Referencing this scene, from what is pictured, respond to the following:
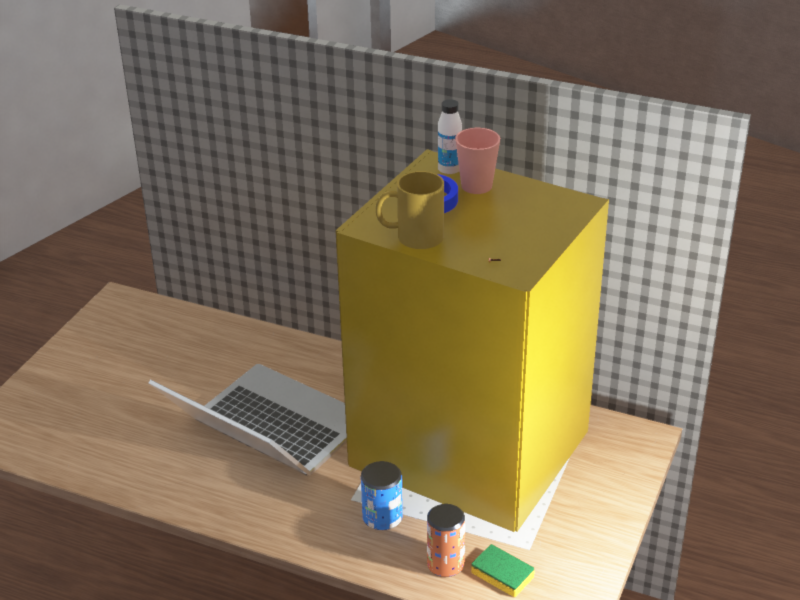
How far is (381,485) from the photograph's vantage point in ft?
7.734

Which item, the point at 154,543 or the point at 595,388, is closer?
the point at 595,388

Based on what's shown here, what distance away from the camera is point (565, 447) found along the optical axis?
2.523 m

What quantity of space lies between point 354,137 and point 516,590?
1.034 m

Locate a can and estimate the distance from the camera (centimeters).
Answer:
(445, 540), 226.9 centimeters

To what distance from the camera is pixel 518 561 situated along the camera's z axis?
7.617 ft

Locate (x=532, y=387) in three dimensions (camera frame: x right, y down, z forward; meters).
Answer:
(0.224, 0.148, 2.242)

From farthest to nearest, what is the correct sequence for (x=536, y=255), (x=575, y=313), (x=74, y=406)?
(x=74, y=406), (x=575, y=313), (x=536, y=255)

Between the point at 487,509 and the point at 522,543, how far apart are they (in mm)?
88

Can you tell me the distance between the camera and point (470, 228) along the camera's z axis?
2243 mm

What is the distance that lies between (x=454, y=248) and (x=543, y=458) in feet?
1.538

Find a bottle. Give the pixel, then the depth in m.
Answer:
(448, 137), 2.345 m

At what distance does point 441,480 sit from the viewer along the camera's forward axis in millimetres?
2438

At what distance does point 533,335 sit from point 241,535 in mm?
677

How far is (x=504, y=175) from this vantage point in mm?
2382

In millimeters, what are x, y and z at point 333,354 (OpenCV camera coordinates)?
(-143, 117, 2841)

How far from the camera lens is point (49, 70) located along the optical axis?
4.276m

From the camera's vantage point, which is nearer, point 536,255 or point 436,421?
point 536,255

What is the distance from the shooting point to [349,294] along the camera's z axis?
2303mm
